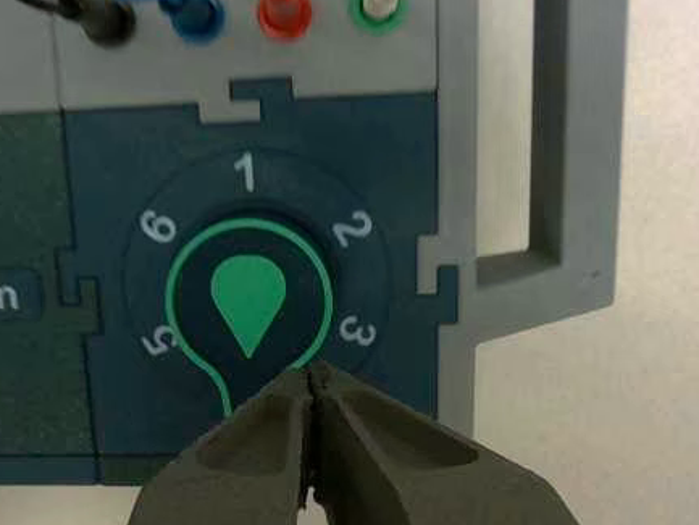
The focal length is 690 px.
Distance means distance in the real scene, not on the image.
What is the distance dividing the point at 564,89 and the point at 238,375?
0.366 feet

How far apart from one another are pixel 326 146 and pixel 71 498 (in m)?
0.207

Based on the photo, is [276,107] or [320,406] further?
[276,107]

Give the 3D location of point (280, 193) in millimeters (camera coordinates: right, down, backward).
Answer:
(-19, -19, -183)

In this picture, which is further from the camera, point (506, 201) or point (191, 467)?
point (506, 201)

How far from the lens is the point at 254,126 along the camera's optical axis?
180 mm

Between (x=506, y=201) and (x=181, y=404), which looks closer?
(x=181, y=404)

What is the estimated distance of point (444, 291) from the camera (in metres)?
0.191

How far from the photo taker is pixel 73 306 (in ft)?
0.612

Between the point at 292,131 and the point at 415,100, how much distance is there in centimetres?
3.3

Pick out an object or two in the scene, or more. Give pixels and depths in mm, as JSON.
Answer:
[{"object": "knob", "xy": [249, 298], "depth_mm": 166}]

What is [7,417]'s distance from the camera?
0.192m

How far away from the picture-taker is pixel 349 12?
17.6 centimetres

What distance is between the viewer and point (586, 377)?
29.0cm

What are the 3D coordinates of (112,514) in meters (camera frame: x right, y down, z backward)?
(-0.105, 0.111, -0.292)

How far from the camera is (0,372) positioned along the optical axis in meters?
0.189

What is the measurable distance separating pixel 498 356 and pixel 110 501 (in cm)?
17.7

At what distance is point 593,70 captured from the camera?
0.599ft
